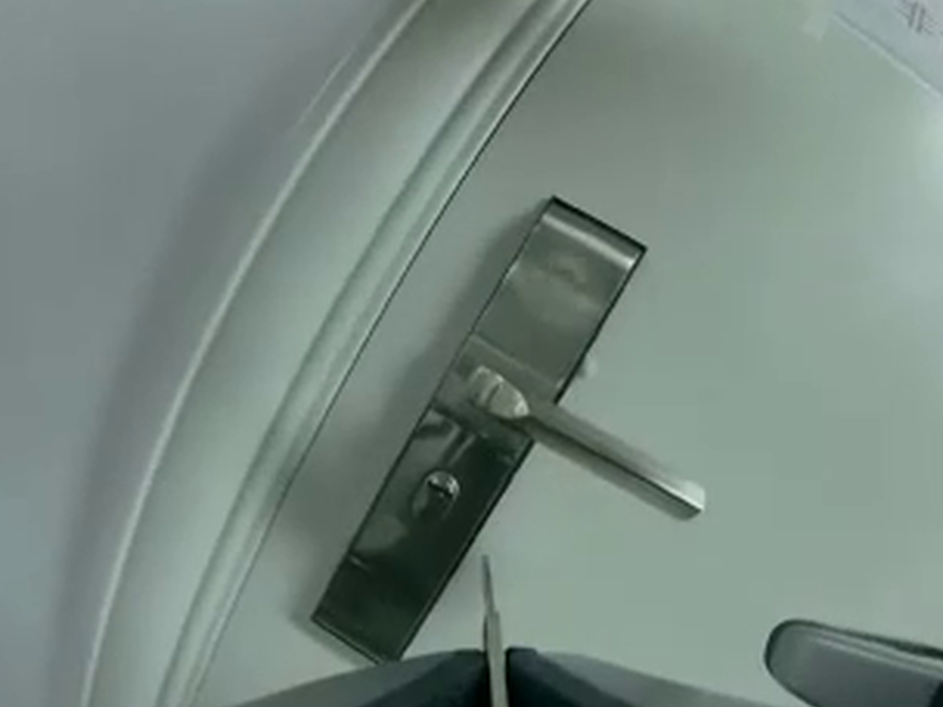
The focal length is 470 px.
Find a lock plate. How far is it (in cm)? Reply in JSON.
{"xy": [541, 324], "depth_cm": 27.6}
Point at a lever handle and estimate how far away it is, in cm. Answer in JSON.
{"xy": [491, 389], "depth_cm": 23.3}
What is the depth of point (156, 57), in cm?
30.9
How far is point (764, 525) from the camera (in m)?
0.275
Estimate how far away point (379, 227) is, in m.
0.287
